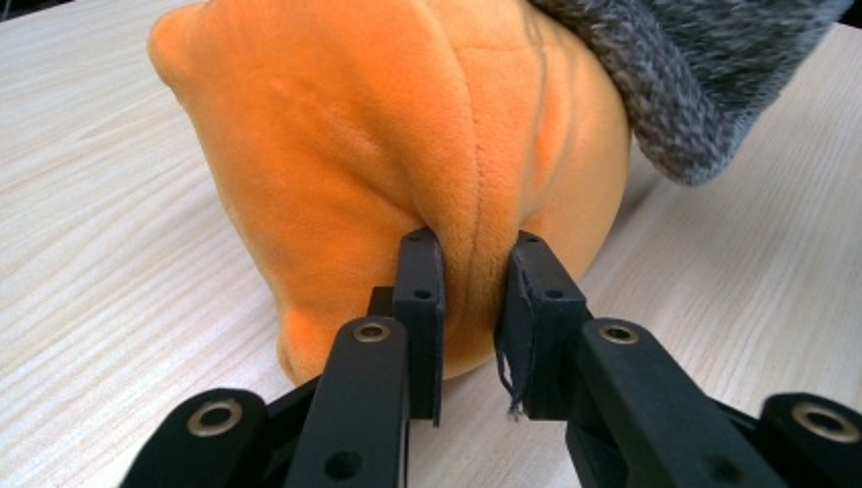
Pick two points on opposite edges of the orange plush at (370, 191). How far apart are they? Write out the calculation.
True span ≈ 10.2 cm
Endpoints: (220, 191), (621, 191)
Span in the image = 621 - 220 = 401 px
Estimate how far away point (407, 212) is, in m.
0.09
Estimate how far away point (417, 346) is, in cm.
7.6
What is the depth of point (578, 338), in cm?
7.2
